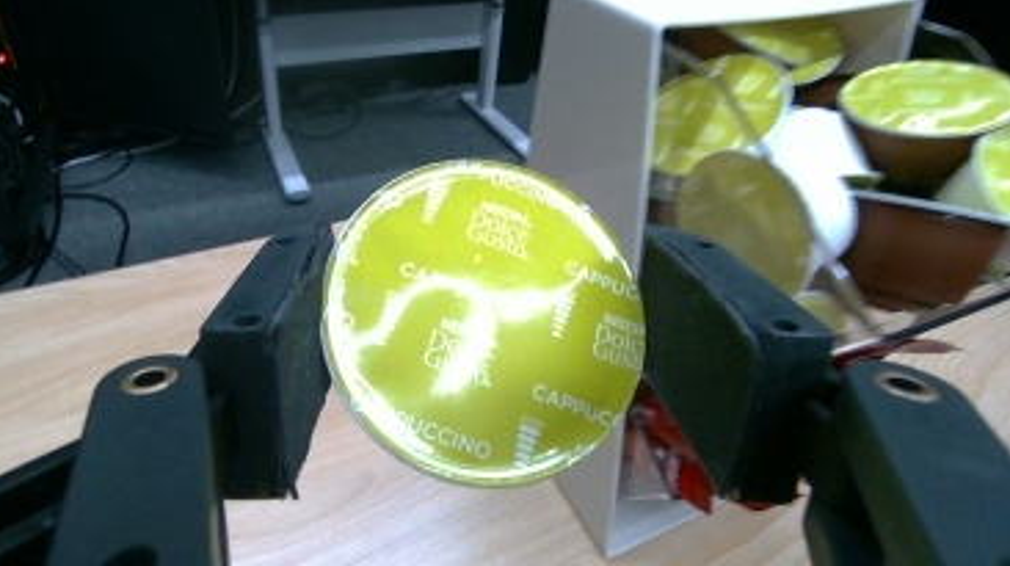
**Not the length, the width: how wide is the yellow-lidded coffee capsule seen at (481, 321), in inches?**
1.8

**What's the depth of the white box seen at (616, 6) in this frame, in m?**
0.214

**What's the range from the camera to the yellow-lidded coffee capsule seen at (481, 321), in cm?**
8.2

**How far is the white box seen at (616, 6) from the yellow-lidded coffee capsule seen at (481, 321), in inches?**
6.8

